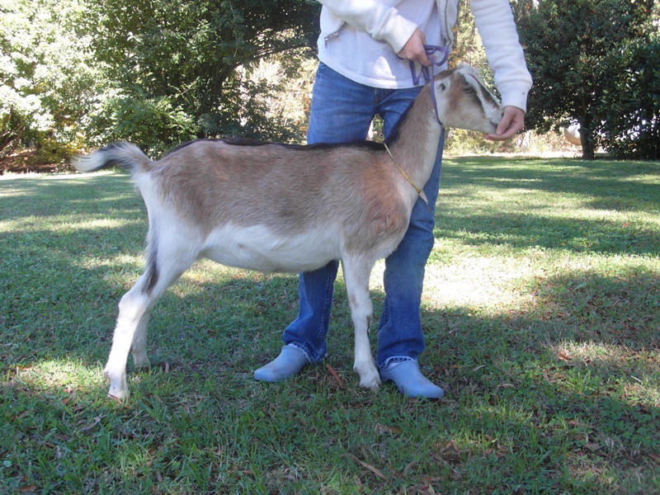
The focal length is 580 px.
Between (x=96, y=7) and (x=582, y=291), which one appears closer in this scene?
(x=582, y=291)

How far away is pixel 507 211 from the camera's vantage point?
8.38 m

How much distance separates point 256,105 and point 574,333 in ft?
61.2

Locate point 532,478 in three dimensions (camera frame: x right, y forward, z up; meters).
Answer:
(0.80, 2.30, -0.91)

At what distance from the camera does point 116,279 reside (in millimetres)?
5027

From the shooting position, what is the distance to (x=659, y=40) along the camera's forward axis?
15.0 meters

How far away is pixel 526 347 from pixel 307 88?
1113 inches

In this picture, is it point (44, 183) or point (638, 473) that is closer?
point (638, 473)

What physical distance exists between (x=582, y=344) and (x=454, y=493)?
1.74m

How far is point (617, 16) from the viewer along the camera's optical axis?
54.5ft

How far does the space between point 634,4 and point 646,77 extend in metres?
3.19

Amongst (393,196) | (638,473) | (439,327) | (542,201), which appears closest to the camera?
(638,473)

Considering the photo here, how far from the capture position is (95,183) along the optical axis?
14.0 meters

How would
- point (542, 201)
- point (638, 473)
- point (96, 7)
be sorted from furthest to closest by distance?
point (96, 7), point (542, 201), point (638, 473)

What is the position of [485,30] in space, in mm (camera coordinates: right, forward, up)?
(834, 3123, 1162)

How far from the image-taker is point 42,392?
2.98 metres

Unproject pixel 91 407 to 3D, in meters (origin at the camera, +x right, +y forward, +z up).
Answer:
(-1.16, 2.84, -0.78)

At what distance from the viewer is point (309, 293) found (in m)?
3.43

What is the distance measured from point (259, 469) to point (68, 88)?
24930mm

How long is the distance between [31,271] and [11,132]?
931 inches

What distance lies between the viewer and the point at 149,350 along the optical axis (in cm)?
361

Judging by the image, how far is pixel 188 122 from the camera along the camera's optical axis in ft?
62.2

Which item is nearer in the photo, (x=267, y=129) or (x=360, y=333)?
(x=360, y=333)
